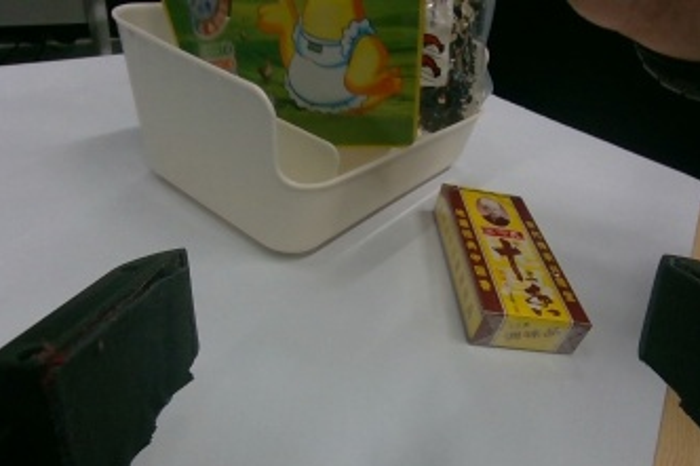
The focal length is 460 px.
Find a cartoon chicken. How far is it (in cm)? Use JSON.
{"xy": [342, 79], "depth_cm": 24.3}
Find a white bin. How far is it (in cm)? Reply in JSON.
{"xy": [292, 186], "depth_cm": 21.1}
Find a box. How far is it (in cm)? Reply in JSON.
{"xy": [519, 304], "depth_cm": 22.4}
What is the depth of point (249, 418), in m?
0.174
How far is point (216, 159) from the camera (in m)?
0.228
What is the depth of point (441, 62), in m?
0.318
